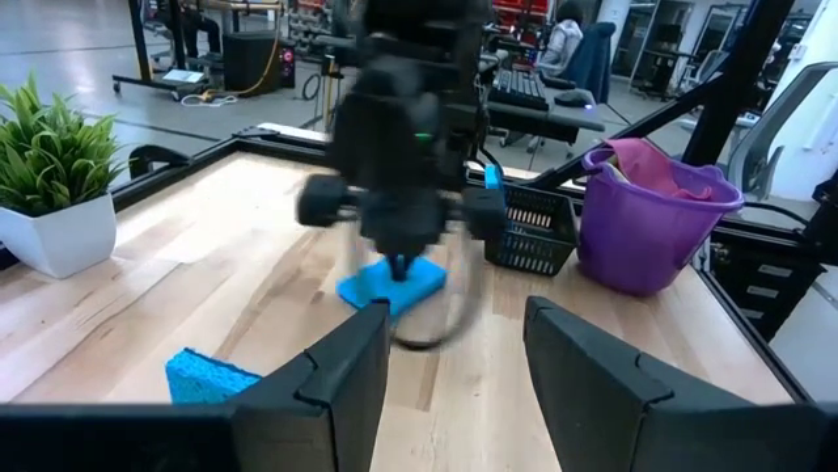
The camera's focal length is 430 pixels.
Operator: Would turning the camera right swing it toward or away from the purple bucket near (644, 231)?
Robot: Toward.
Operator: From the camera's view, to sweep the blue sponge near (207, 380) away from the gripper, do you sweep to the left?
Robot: Yes.
